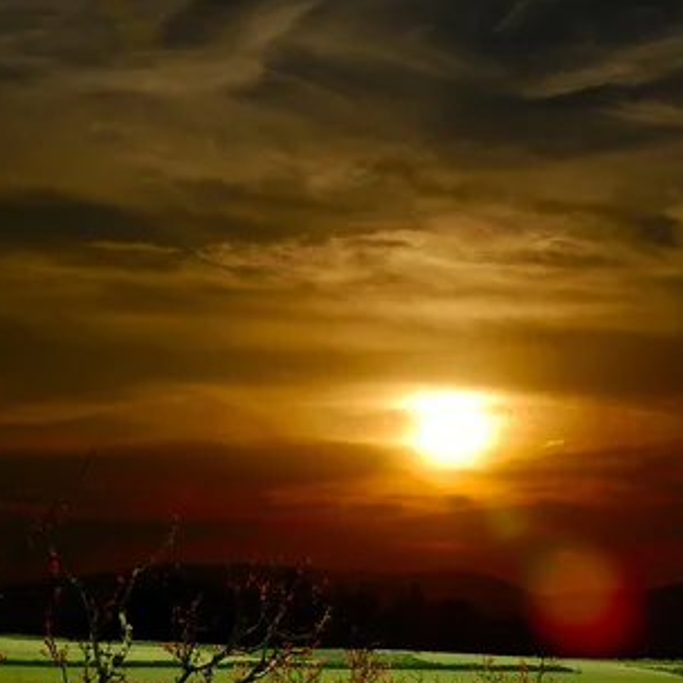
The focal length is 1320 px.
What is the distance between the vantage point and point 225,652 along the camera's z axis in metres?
16.5

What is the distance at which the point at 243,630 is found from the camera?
1867cm

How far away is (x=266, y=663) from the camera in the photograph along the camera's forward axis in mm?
18625

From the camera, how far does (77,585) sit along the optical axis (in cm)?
1730

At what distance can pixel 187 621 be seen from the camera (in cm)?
2297
